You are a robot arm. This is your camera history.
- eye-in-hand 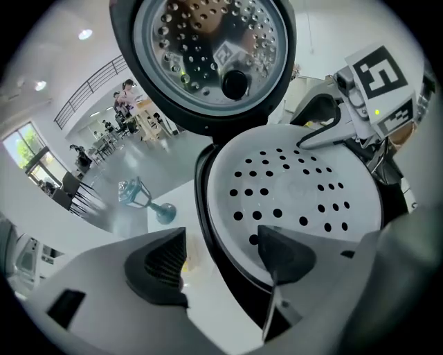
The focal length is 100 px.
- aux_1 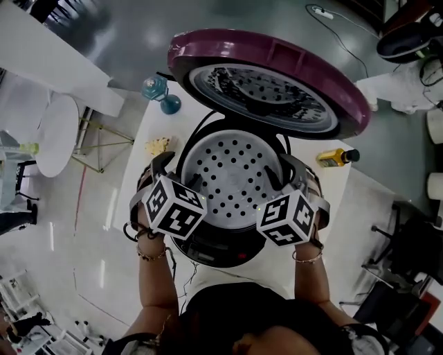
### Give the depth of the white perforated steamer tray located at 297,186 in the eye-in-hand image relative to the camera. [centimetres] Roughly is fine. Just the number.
13

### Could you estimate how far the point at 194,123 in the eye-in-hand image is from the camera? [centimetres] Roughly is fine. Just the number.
14

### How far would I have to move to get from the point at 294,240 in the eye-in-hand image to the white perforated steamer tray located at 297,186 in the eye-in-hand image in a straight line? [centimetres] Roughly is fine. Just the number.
11

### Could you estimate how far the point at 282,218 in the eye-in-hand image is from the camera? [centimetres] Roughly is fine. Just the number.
12

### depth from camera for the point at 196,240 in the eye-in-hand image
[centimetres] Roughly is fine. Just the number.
26

